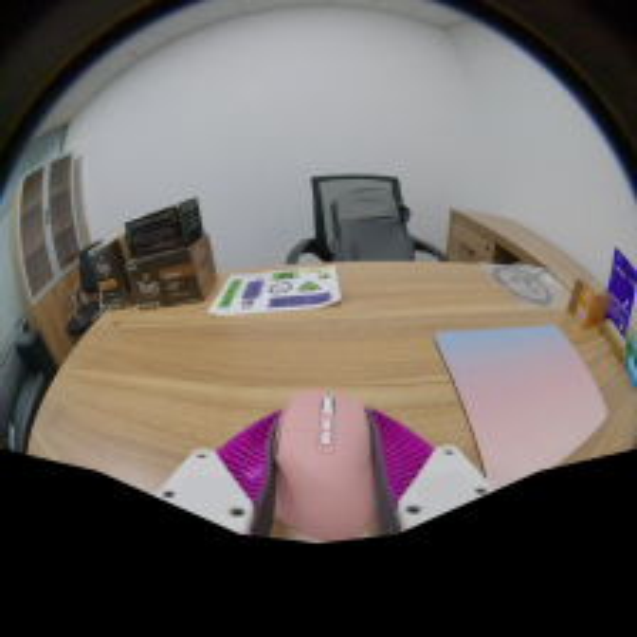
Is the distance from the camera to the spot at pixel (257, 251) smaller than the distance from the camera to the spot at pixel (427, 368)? No.
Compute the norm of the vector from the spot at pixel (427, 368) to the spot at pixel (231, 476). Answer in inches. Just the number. 8.6
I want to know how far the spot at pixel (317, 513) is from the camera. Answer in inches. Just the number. 3.7
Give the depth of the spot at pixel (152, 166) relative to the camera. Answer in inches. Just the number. 47.8
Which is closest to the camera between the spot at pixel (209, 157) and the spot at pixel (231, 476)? spot at pixel (231, 476)
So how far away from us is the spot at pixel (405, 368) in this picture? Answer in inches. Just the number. 9.6
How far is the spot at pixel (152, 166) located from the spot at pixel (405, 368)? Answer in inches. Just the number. 78.1
